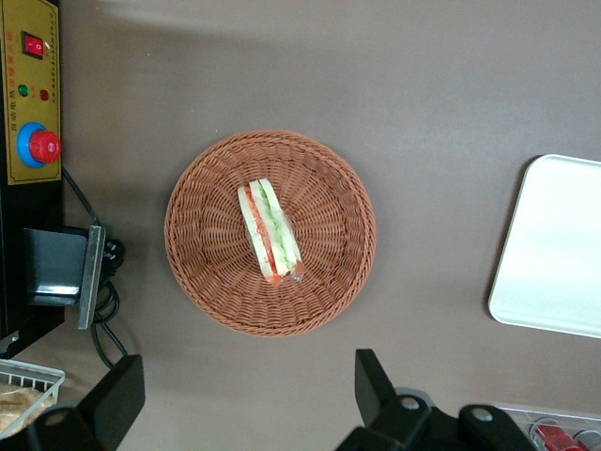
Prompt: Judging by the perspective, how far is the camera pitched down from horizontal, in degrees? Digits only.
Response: 79

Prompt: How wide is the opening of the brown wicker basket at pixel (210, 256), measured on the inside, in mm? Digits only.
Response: 273

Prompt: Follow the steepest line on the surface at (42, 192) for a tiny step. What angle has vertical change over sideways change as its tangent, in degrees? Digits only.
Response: 86

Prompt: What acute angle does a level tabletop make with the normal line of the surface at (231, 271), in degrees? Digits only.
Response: 88

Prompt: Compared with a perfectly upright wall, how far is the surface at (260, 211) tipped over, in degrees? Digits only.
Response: 40

